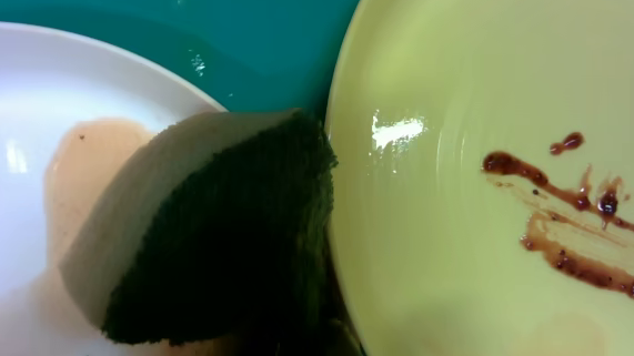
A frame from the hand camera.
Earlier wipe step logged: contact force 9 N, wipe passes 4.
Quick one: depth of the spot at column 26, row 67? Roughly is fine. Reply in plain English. It's roughly 10 centimetres from the lens.
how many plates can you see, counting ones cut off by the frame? There are two plates in view.
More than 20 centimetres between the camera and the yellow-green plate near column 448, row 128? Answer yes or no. No.
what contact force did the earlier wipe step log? The earlier wipe step logged a contact force of 9 N.
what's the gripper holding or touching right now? a two-tone scrubbing sponge
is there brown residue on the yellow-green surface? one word Yes
